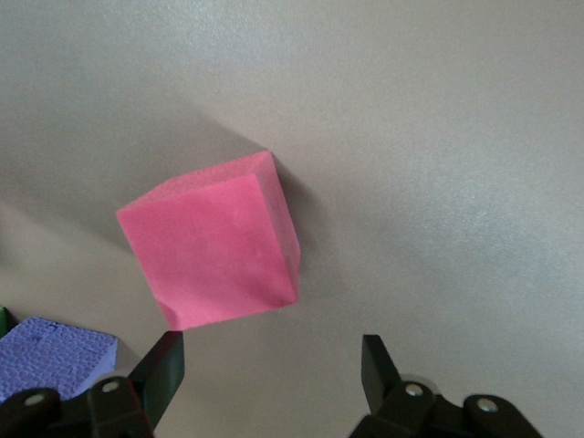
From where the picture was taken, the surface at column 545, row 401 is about 24.1 centimeters away.
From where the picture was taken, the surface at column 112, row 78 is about 18.2 centimeters away.
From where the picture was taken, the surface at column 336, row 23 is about 17.1 centimeters away.
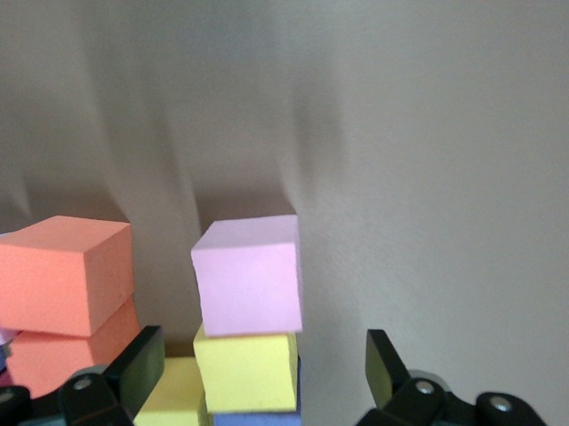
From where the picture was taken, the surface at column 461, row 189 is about 24.7 centimeters away.
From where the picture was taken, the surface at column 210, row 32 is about 22.2 centimeters away.
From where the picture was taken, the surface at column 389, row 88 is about 22.9 centimeters away.
